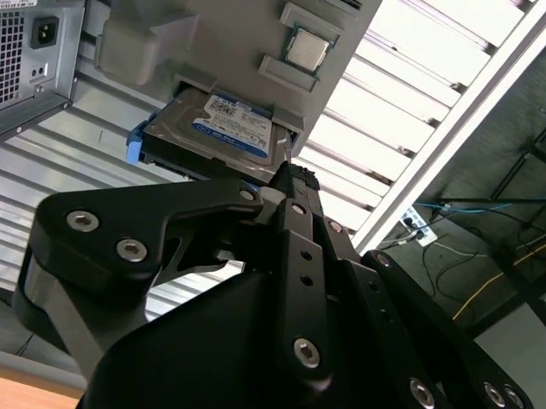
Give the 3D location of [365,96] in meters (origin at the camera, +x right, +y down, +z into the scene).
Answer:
(0.094, -0.110, 0.347)

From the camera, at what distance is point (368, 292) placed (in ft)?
0.293

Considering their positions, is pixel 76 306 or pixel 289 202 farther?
pixel 289 202

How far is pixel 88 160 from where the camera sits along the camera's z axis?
39.9 centimetres

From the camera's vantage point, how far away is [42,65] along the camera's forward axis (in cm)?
30.7

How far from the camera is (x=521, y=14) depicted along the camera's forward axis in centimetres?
30.2

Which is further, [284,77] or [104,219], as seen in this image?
[284,77]

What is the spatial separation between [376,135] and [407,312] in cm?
29.7

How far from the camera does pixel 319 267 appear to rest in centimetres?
9.2

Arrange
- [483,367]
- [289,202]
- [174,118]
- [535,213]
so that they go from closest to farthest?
[483,367]
[289,202]
[174,118]
[535,213]

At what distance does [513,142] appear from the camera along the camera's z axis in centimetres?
122.4

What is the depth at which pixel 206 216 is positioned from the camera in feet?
0.322

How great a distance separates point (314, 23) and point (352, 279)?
0.272 metres

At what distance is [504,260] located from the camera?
138.3 cm

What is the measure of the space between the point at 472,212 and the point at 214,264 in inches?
54.31

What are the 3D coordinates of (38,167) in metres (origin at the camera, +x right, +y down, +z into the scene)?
(-0.281, -0.044, 0.406)

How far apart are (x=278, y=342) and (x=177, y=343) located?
1.8cm

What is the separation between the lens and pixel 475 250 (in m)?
1.466

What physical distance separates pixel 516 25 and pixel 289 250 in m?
0.350

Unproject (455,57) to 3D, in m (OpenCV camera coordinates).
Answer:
(0.174, -0.141, 0.324)

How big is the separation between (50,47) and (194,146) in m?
0.203

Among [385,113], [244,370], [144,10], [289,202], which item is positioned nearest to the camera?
[244,370]

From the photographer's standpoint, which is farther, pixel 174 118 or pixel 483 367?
pixel 174 118
